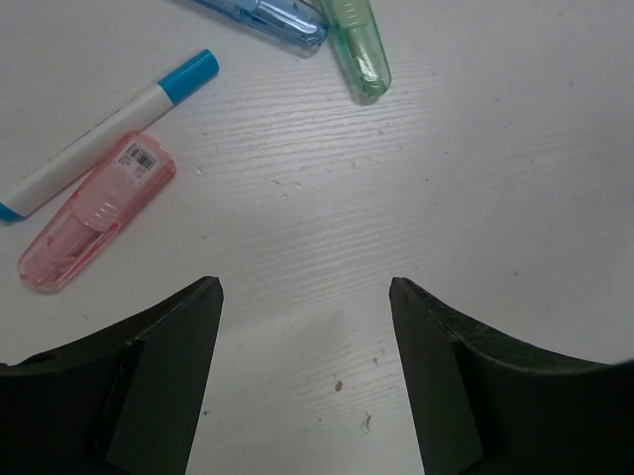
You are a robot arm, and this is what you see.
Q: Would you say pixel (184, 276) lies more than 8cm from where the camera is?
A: Yes
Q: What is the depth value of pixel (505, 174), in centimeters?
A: 23.7cm, roughly.
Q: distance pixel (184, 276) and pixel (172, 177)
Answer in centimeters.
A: 4.9cm
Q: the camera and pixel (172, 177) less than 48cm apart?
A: Yes
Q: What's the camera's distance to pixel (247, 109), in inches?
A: Pixel (247, 109) sits about 7.9in away.
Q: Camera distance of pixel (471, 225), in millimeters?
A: The depth is 230mm.
